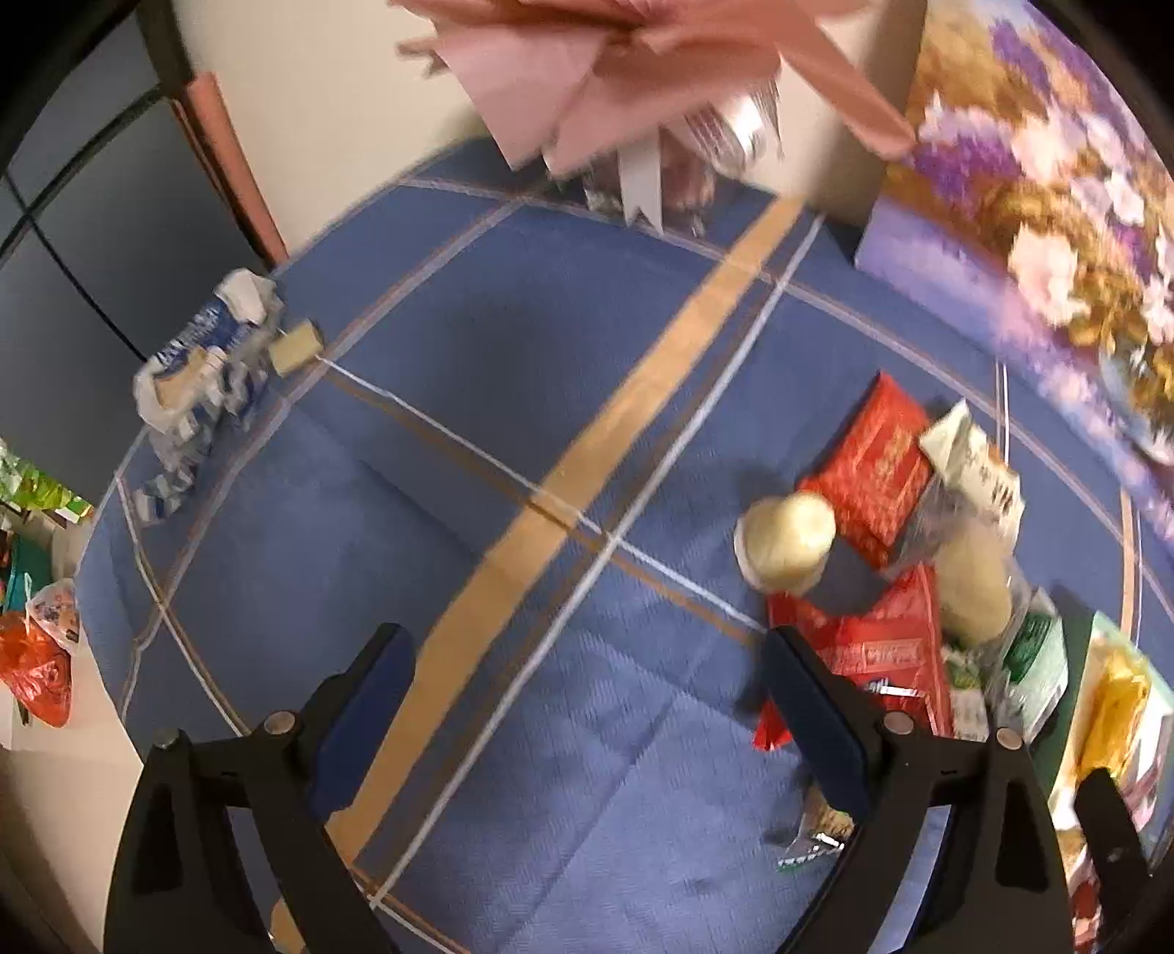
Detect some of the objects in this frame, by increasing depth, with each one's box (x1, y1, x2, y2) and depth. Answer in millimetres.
1. red snack packet: [754, 564, 953, 751]; 126 mm
2. cream colored round candy: [734, 492, 836, 594]; 170 mm
3. red snack packet: [798, 373, 932, 568]; 196 mm
4. small beige block: [268, 320, 324, 377]; 263 mm

